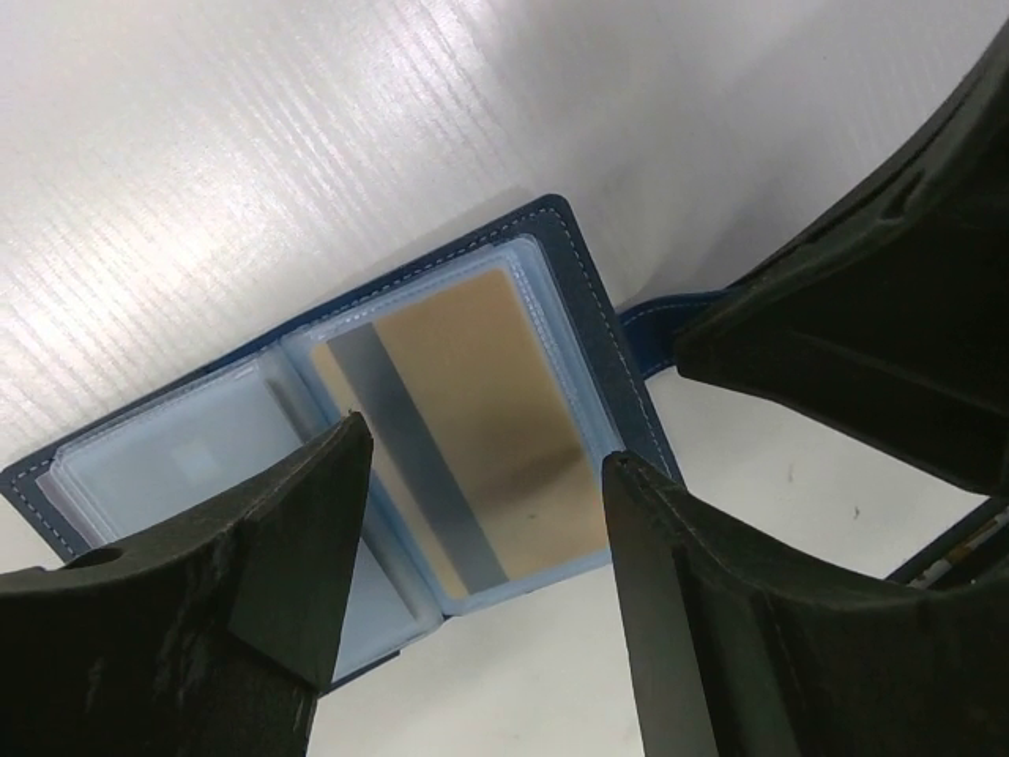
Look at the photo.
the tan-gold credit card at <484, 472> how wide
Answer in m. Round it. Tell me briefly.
0.05 meters wide.
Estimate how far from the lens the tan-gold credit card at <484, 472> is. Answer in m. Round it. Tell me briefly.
Roughly 0.16 meters from the viewpoint.
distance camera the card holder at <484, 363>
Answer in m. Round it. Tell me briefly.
About 0.15 meters from the camera.
